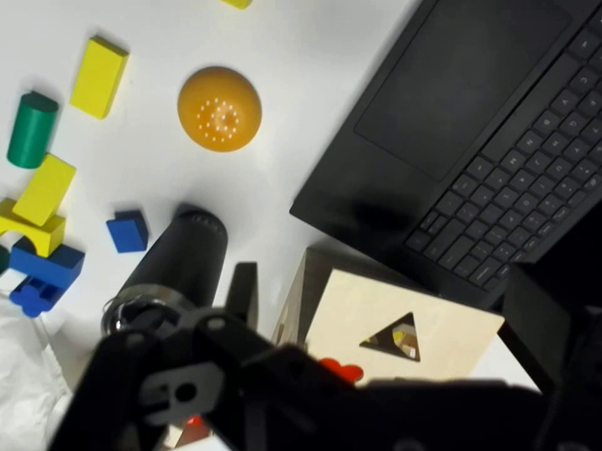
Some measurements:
the spot at pixel (220, 86) depth from viewpoint: 15 inches
line length the spot at pixel (481, 169) to the spot at pixel (316, 188): 6 inches
the spot at pixel (56, 188) z-depth: 17 inches
shallower of the spot at pixel (121, 274) and the spot at pixel (66, 71): The spot at pixel (66, 71)
the spot at pixel (481, 169) distance from viewpoint: 15 inches
depth at the spot at pixel (316, 188): 16 inches
the spot at pixel (217, 179) depth estimate: 17 inches
the spot at pixel (121, 274)–the spot at pixel (66, 71) distance: 8 inches
